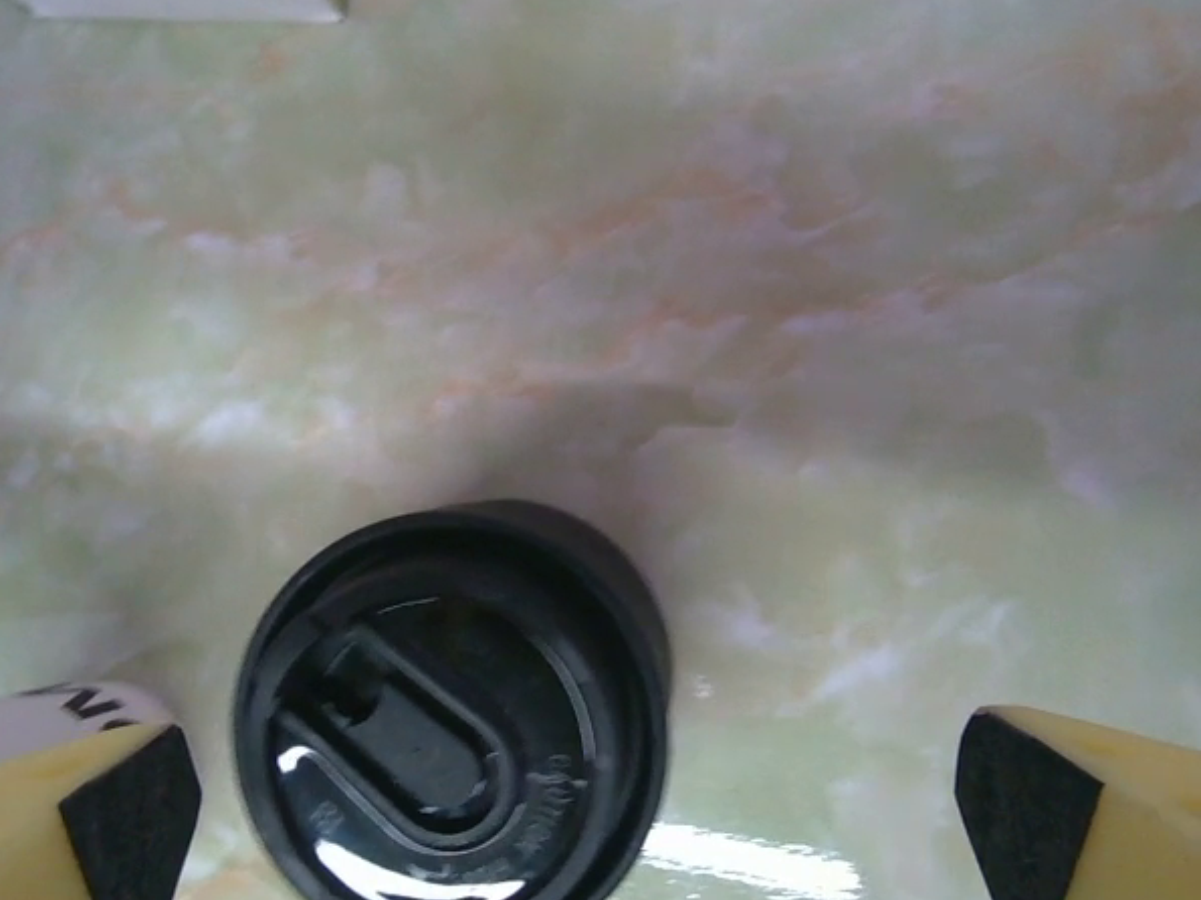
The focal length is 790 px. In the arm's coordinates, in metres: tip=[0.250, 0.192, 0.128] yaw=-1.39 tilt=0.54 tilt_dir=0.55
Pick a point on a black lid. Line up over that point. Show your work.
Black lid: at (455, 685)
Where the gripper would land: (638, 656)
Error right in the image ≈ -0.031 m
Error up in the image ≈ -0.003 m
Image right, in the arm's axes = (cos(yaw), sin(yaw)) = (cos(-1.39), sin(-1.39)) = (0.180, -0.984)
Image up, in the arm's axes = (-sin(yaw), cos(yaw)) = (0.984, 0.180)
Move = error right * image right + error up * image up = -0.031 * (0.180, -0.984) + (-0.003) * (0.984, 0.180) = (-0.009, 0.030) m
New position = tip + move = (0.250, 0.192) + (-0.009, 0.030) = (0.241, 0.222) m
Length of the move = sqrt((-0.009)^2 + 0.030^2) = 0.031 m
Lined up before moving (within 0.02 m)? 0.031 >= 0.02, so no
